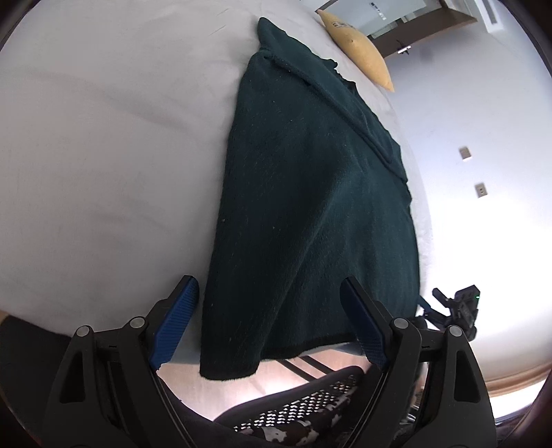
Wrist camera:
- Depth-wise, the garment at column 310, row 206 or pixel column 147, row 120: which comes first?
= pixel column 147, row 120
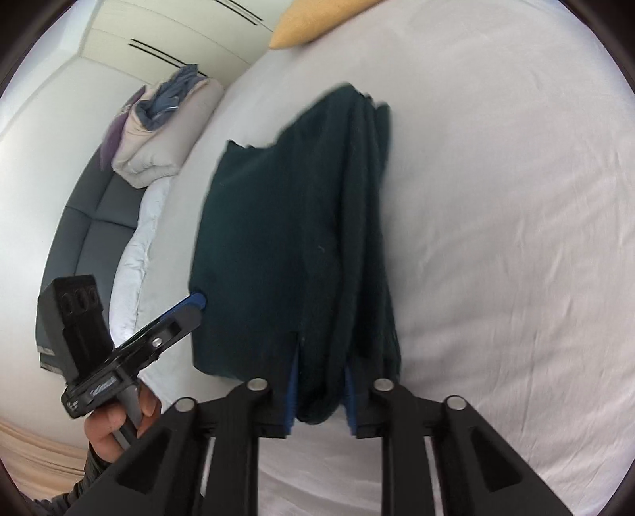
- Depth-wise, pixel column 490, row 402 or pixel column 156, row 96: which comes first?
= pixel column 490, row 402
